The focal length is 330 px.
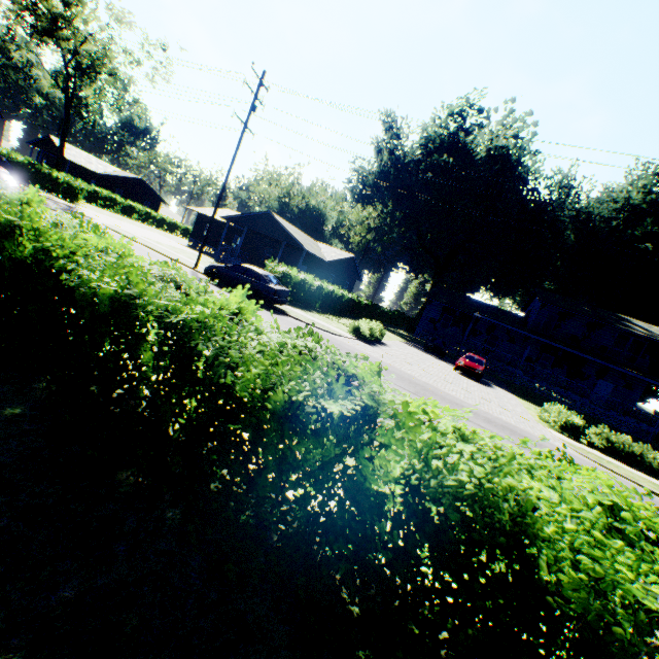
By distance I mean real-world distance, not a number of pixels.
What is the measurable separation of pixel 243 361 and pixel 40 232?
2.98m

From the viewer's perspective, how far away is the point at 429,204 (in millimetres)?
44469

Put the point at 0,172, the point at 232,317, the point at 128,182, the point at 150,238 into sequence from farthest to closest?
the point at 128,182 → the point at 150,238 → the point at 0,172 → the point at 232,317

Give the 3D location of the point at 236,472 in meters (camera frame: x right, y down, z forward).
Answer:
(-0.68, 1.04, 2.41)

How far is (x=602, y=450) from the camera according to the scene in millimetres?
14914

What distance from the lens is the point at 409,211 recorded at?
184ft

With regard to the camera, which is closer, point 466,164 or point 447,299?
point 447,299

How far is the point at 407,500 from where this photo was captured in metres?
1.99

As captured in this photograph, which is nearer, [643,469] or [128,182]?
[643,469]

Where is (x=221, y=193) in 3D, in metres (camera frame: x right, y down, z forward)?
(-6.37, -8.07, 19.50)

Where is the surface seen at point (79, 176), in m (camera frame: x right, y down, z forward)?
(-40.59, -24.86, 53.56)

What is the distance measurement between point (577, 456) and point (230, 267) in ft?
57.5

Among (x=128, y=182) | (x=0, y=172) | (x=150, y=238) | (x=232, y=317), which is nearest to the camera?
(x=232, y=317)

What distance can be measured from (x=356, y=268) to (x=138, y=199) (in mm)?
41452

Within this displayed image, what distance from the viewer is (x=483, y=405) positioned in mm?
14656

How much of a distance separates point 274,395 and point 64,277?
2.40 metres

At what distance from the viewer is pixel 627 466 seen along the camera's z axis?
13992 millimetres

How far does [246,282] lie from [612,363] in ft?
93.4

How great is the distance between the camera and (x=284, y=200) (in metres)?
64.0

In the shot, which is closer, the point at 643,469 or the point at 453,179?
the point at 643,469

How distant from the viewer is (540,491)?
218 centimetres

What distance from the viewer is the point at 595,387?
30.5 meters

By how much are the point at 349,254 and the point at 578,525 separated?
38960 millimetres
